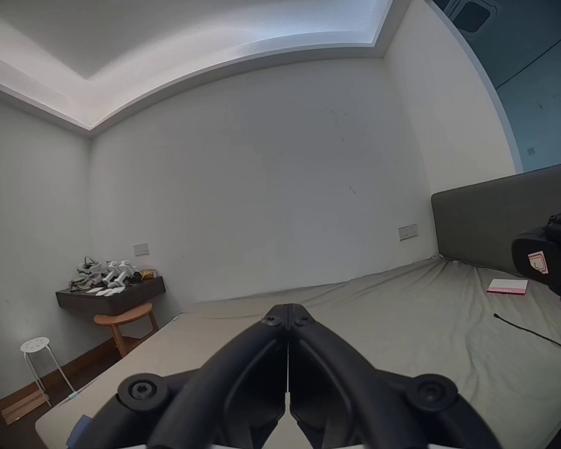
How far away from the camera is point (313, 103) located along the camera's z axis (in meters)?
1.44

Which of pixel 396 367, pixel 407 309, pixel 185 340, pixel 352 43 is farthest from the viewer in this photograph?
pixel 352 43

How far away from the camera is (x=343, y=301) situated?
3.595 feet

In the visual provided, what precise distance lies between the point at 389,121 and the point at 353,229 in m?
0.95

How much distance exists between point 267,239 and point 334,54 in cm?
168.9

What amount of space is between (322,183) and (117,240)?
1915 mm

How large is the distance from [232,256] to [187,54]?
1940mm

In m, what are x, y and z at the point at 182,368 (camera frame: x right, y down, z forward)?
(-0.399, 0.585, 0.648)

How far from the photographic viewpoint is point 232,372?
2.30 inches

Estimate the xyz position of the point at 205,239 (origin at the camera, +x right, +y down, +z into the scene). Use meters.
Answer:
(-0.569, 0.115, 1.514)

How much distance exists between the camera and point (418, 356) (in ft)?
1.57

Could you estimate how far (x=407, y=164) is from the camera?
138.8 centimetres

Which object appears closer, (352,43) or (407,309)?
(407,309)

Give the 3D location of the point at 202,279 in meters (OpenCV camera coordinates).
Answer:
(-0.614, 0.433, 1.520)

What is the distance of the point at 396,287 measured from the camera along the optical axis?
1.06m

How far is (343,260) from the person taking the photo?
56.40 inches

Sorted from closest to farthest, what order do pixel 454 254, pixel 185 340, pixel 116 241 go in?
1. pixel 185 340
2. pixel 454 254
3. pixel 116 241

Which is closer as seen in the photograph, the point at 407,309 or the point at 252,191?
the point at 407,309

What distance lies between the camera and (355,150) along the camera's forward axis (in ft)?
4.66

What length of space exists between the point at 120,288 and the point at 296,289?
1.26 m

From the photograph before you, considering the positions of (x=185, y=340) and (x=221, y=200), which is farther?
(x=221, y=200)

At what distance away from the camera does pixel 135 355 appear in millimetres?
715

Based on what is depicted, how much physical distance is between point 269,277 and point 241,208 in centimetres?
53.8
